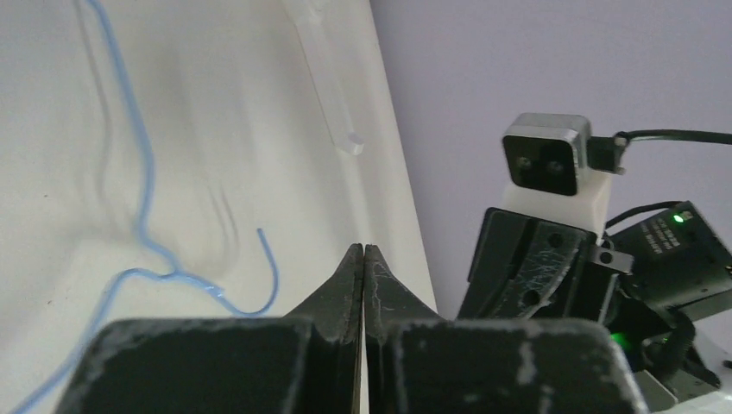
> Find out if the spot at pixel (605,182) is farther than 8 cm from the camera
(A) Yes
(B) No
(A) Yes
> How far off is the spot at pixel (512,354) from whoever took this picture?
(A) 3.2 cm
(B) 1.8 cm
(A) 3.2 cm
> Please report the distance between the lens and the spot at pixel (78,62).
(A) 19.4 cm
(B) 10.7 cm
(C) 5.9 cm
(A) 19.4 cm
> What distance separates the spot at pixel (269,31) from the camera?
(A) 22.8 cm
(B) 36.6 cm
(B) 36.6 cm
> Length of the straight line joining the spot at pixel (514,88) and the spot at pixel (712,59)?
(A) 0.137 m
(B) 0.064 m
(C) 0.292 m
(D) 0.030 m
(C) 0.292 m
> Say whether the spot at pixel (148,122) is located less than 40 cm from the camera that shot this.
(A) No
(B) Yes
(B) Yes
